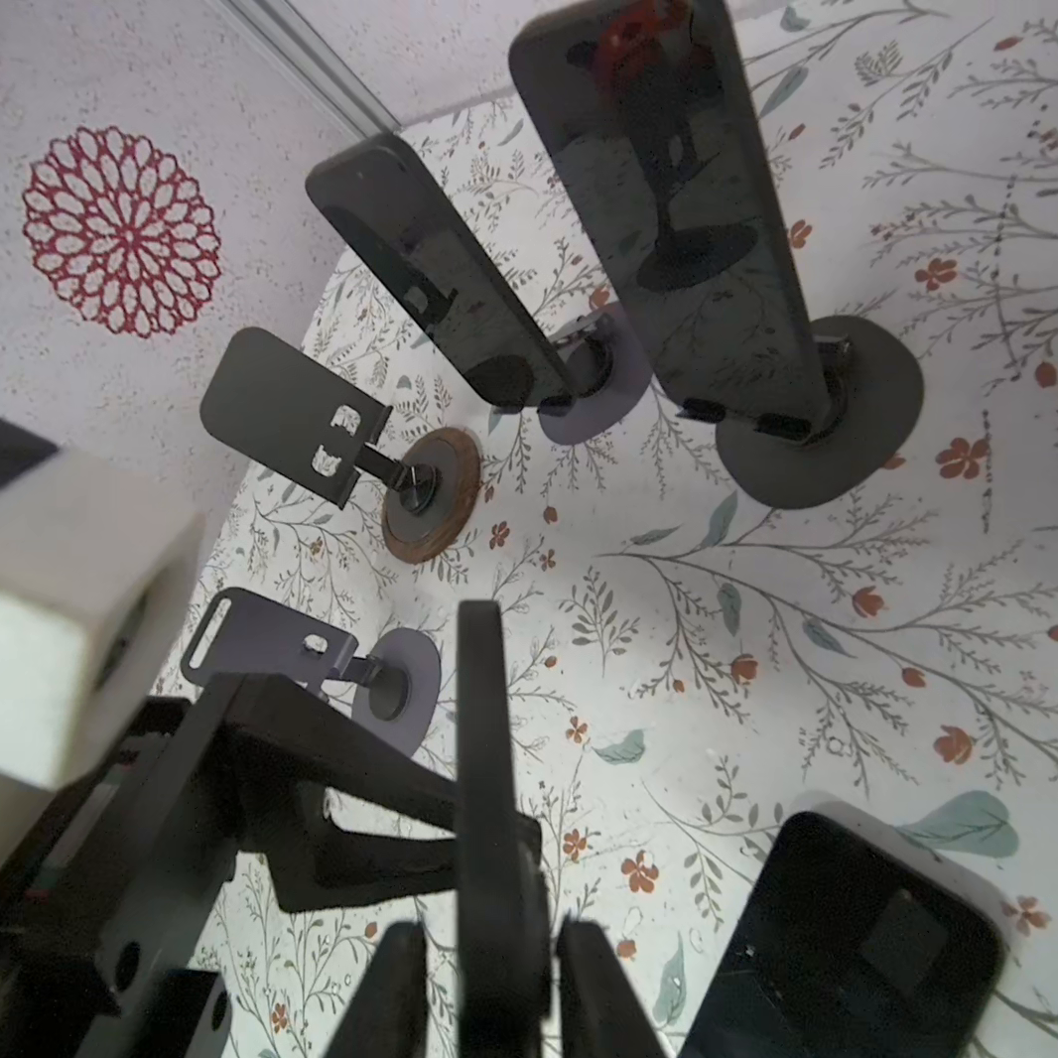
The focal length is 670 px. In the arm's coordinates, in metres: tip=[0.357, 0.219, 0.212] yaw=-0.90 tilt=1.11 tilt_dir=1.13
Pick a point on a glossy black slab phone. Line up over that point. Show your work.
Glossy black slab phone: at (630, 76)
Where the gripper would land: (865, 943)
Error right in the image ≈ 0.033 m, after correcting for the viewing angle (in raw pixels, the point is left of the landing spot)
Error up in the image ≈ 0.185 m
Image right, in the arm's axes = (cos(yaw), sin(yaw)) = (cos(-0.90), sin(-0.90)) = (0.622, -0.783)
Image up, in the arm's axes = (-sin(yaw), cos(yaw)) = (0.783, 0.622)
Move = error right * image right + error up * image up = 0.033 * (0.622, -0.783) + 0.185 * (0.783, 0.622) = (0.165, 0.089) m
Goal = tip + move = (0.357, 0.219) + (0.165, 0.089) = (0.522, 0.308) m
Length of the move = sqrt(0.165^2 + 0.089^2) = 0.187 m
Lined up before the move (within 0.02 m)? 0.187 >= 0.02, so no
